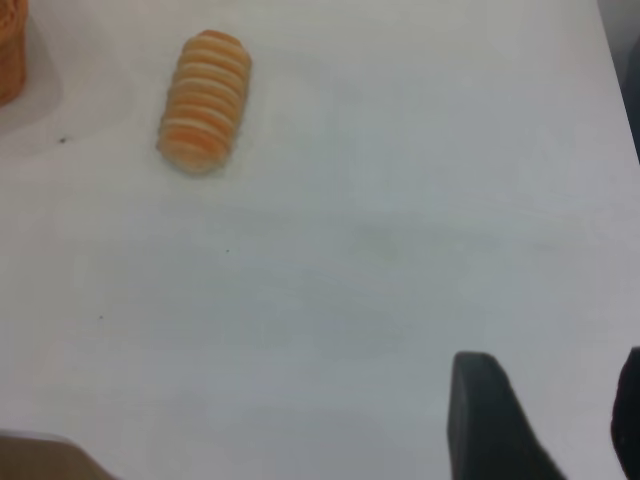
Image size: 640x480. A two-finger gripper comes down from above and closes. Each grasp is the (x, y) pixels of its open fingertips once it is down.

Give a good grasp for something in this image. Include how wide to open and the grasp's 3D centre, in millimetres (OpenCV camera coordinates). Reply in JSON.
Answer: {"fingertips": [[160, 99], [255, 113]], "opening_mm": 85, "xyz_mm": [-96, -124, 545]}

